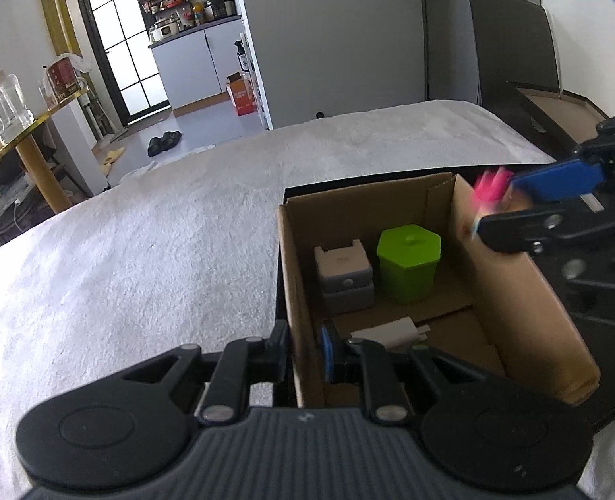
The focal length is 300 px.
Depth order question: does pixel column 360, row 129 come after pixel column 391, row 326 going away from the camera? (yes/no)
yes
Given pixel column 419, row 194 and pixel column 350, row 126, return the one closer to the camera.
When pixel column 419, row 194 and pixel column 350, row 126 are compared by distance to the camera, the closer is pixel column 419, row 194.
Which one's nearer, pixel column 268, row 84 or pixel column 98, row 235?
Between pixel column 268, row 84 and pixel column 98, row 235, the one closer to the camera is pixel column 98, row 235.
Say the depth of pixel column 445, row 124. (Unit: cm)
The picture puts pixel column 445, row 124 at a depth of 46.3 centimeters.
